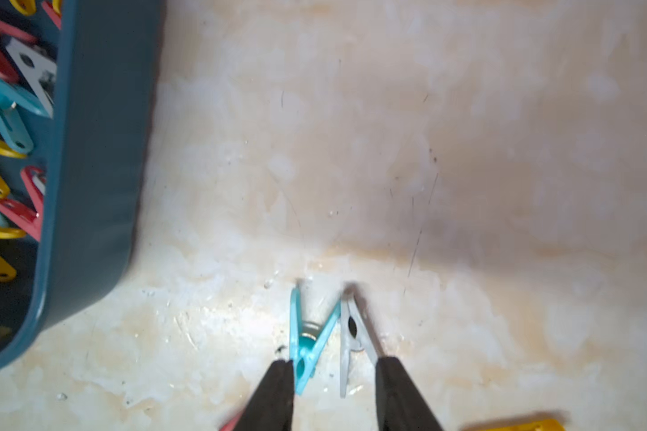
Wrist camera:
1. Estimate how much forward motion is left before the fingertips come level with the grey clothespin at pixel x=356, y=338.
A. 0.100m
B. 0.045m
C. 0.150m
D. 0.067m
D
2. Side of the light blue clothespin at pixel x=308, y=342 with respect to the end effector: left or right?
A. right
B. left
B
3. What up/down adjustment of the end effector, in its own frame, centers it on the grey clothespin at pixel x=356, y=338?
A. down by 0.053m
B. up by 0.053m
A
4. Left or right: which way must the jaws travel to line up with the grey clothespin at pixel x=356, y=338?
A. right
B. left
A
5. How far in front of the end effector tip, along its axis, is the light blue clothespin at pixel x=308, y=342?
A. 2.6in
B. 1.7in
A
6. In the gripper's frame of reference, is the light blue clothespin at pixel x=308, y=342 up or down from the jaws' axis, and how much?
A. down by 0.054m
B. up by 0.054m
A
